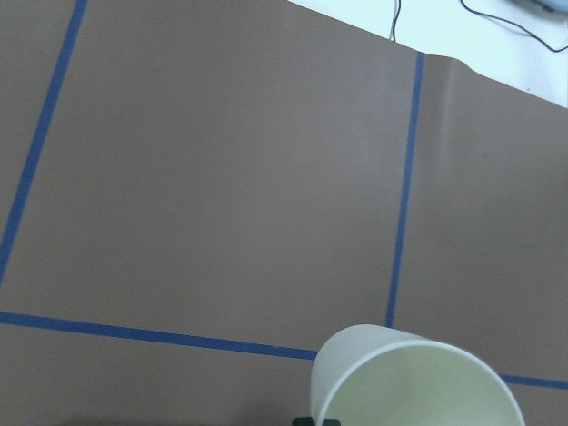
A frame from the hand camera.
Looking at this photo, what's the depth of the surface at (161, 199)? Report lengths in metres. 0.424 m.
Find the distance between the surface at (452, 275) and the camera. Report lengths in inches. 20.8 in.
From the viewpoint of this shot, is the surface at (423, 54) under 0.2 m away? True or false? False.
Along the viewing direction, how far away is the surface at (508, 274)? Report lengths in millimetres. 557 mm.
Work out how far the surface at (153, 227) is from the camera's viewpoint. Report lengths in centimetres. 41.8 cm.
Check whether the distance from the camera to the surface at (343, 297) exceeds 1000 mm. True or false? False.
